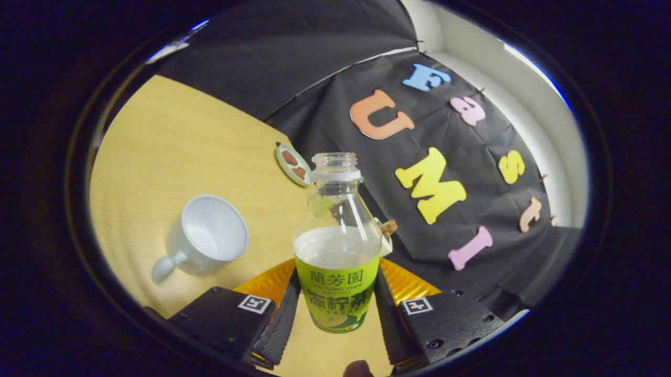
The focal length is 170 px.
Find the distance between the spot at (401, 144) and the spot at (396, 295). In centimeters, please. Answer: The actual distance between the spot at (401, 144) and the spot at (396, 295) is close to 82.8 cm.
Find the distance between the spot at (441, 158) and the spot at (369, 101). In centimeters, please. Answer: The actual distance between the spot at (441, 158) and the spot at (369, 101) is close to 52.9 cm.
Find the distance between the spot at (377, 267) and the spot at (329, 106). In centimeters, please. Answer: The actual distance between the spot at (377, 267) and the spot at (329, 106) is close to 92.7 cm.
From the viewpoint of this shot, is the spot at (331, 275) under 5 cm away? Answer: no
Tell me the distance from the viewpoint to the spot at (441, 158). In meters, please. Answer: The estimated depth of the spot at (441, 158) from the camera is 0.743 m.
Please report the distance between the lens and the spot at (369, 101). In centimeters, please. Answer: From where the picture was taken, the spot at (369, 101) is about 80.4 cm away.
